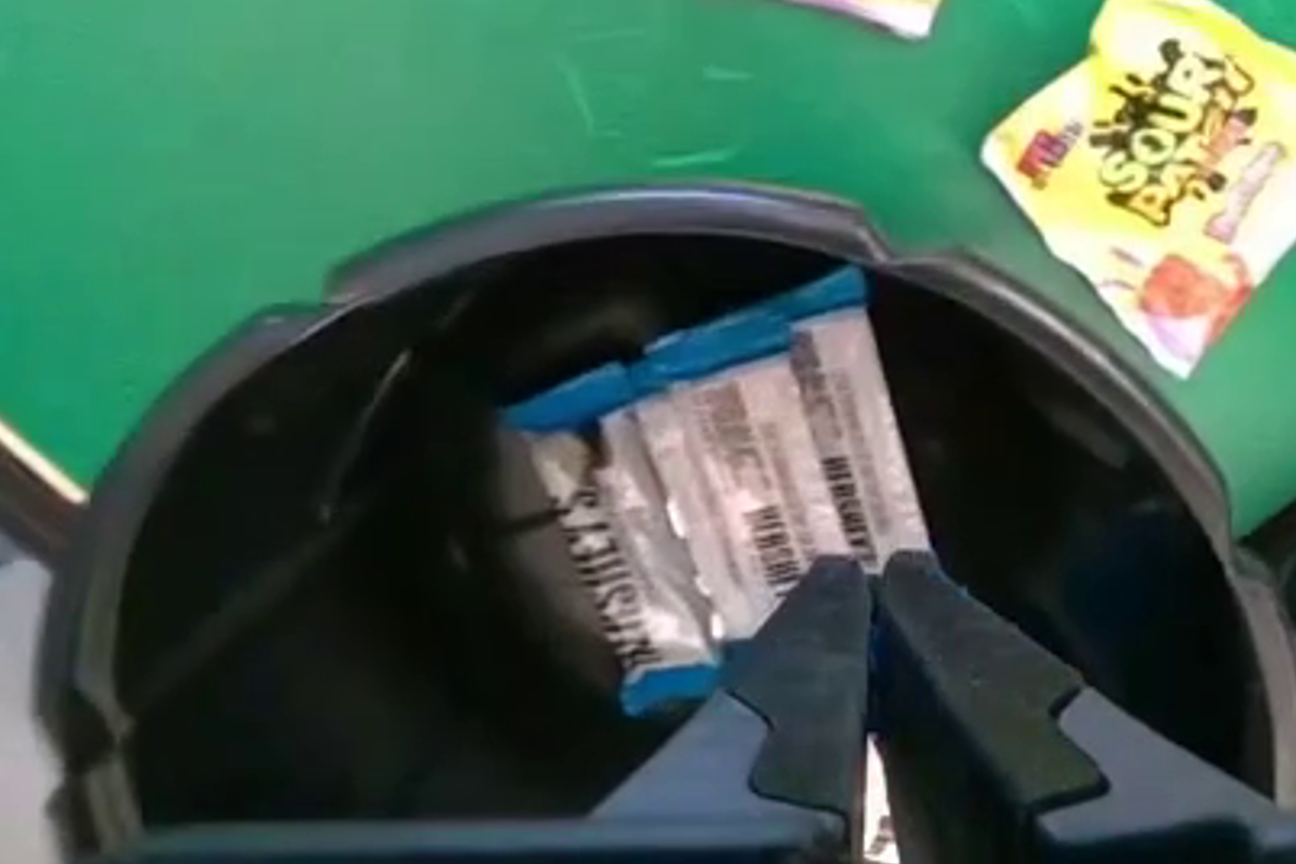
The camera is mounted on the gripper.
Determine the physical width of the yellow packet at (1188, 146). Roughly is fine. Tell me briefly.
Something like 7 cm.
